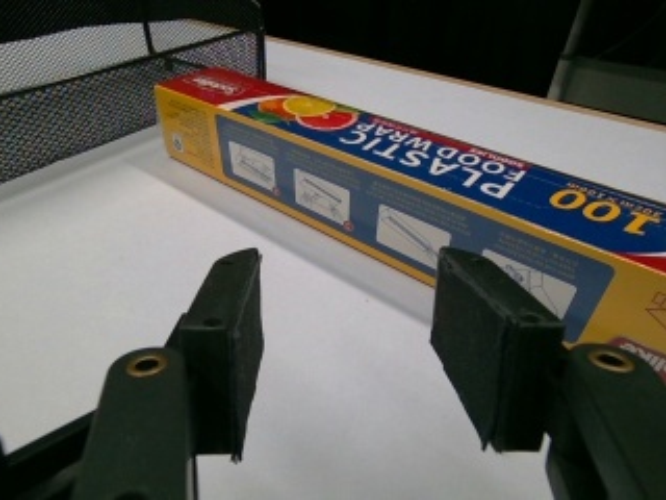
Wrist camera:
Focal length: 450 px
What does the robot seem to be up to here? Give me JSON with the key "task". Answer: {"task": "possibly reaching for the box of plastic food wrap, though nothing is gripped yet"}
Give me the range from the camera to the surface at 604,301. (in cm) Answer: 17.2
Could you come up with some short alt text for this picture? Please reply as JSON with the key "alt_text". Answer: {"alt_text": "Two black gripper fingers in front of a long box of plastic food wrap on a white table, with a black mesh container behind"}
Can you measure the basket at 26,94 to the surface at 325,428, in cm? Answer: 25.4
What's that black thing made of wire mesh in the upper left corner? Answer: A mesh basket or tray
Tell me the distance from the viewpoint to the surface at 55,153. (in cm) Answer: 29.0
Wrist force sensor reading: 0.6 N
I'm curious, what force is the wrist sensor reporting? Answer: The wrist force sensor is reporting 0.6 N.
